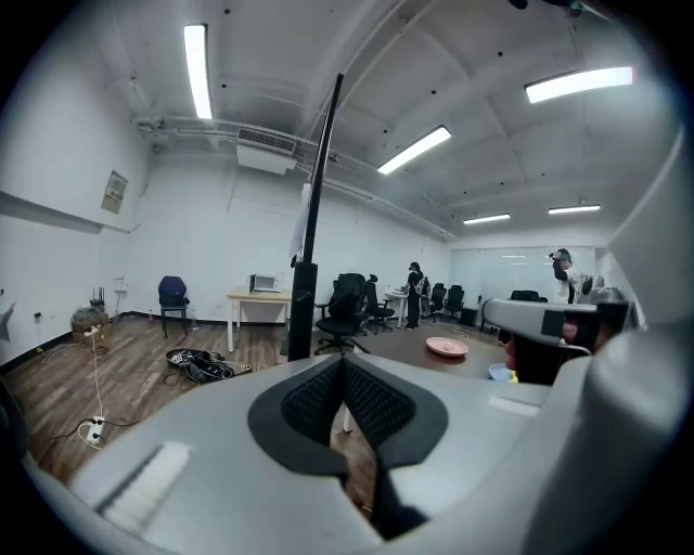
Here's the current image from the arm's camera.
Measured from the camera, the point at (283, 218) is 115 inches away.
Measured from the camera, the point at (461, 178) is 128 inches away.
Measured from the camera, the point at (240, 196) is 99 inches away.
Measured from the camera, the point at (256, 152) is 79 inches away.
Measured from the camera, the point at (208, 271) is 92 inches away.
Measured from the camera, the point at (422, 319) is 188 inches away.
